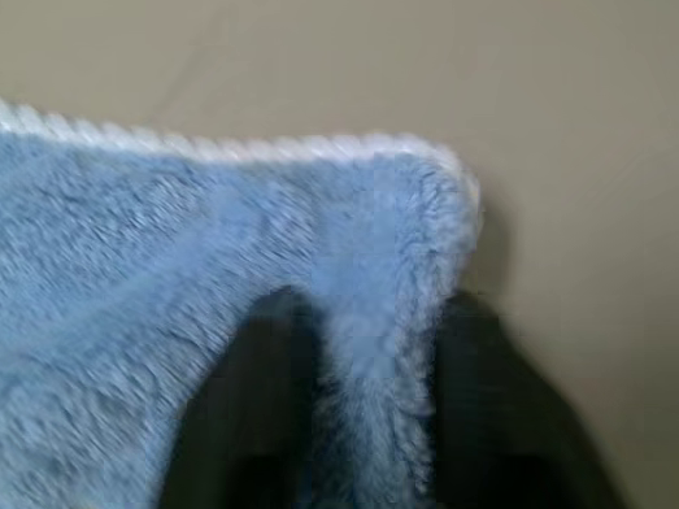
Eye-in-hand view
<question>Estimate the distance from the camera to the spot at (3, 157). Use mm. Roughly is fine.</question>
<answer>about 108 millimeters</answer>
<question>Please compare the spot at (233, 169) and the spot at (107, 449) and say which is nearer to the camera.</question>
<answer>the spot at (107, 449)</answer>
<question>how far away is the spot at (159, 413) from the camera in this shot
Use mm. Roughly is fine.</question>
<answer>about 80 millimeters</answer>
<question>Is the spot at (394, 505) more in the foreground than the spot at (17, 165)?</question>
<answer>yes</answer>
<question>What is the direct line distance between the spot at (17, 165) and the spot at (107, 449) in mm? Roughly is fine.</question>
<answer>about 69 millimeters</answer>
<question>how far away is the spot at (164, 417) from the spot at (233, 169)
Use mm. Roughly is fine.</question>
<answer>about 51 millimeters</answer>
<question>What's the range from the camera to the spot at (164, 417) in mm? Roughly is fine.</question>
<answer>about 80 millimeters</answer>
